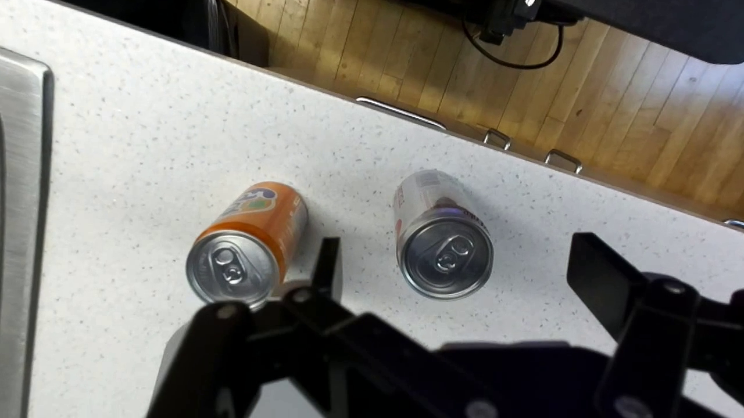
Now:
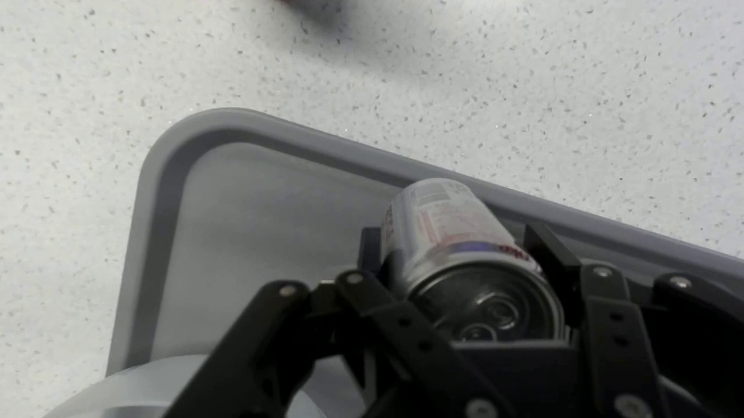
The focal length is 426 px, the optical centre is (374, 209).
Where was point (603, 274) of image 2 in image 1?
on the gripper
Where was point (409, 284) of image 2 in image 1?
moved
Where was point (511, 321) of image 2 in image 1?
moved
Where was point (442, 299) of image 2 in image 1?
moved
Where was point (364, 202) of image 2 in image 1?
hidden
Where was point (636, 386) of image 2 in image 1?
on the gripper
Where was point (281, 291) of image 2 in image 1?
on the gripper
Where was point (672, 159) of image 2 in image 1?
hidden
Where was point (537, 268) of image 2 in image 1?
on the gripper
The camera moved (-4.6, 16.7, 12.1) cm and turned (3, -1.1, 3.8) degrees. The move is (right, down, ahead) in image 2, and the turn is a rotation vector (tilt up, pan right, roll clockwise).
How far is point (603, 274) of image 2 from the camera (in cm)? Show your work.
In image 1: it moves with the camera, so can't triangulate
Depth by eye ≈ 12.4 cm
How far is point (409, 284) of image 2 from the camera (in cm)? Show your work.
In image 1: it moved, so can't triangulate
Depth by eye ≈ 13.0 cm
